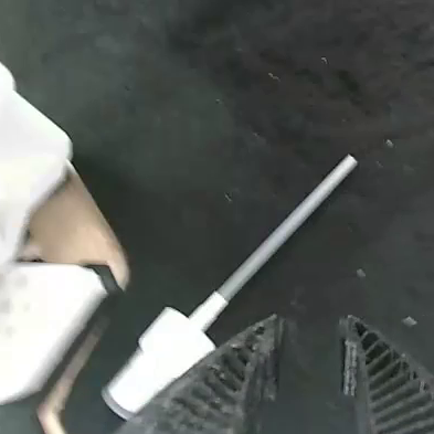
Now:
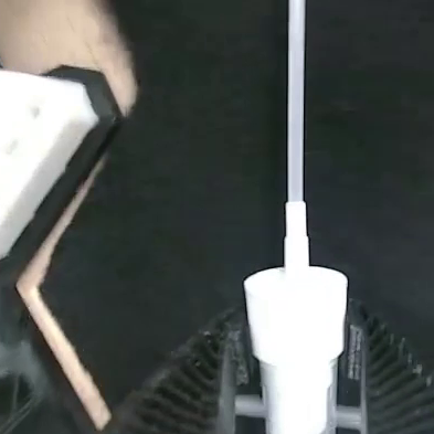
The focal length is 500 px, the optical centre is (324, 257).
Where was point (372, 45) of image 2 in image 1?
[270, 229]
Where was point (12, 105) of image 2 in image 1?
[53, 287]
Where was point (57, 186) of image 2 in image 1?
[76, 338]
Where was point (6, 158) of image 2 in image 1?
[46, 319]
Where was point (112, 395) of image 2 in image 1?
out of view
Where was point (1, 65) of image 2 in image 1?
[44, 267]
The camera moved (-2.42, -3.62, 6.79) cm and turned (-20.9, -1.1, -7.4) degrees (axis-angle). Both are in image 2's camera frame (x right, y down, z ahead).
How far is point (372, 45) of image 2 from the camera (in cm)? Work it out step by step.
Same point in image 1: (270, 229)
Lens distortion: small
Corrected for the turn = (270, 229) rotated by (20.9, 1.1, 7.4) degrees = (292, 27)
Disparity in x = 292 - 372 = -80 px
Pixels from centre = 292 - 324 = -32 px
Depth = (focal length · move right - pixels from centre · move ahead) / disparity = (500 · (-2.42) - (-32) · 6.79) / (-80) = (-1210 - (-217.28)) / (-80) = -992.72 / (-80) = 12.4 cm
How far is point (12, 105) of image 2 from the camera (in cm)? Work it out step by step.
Same point in image 1: (53, 287)
Lens distortion: small
Corrected for the turn = (53, 287) rotated by (20.9, 1.1, 7.4) degrees = (60, 63)
Disparity in x = 60 - 12 = 48 px
Pixels from centre = 60 - 324 = -264 px
Depth = (focal length · move right - pixels from centre · move ahead) / disparity = (500 · (-2.42) - (-264) · 6.79) / 48 = (-1210 - (-1792.56)) / 48 = 582.56 / 48 = 12.1 cm
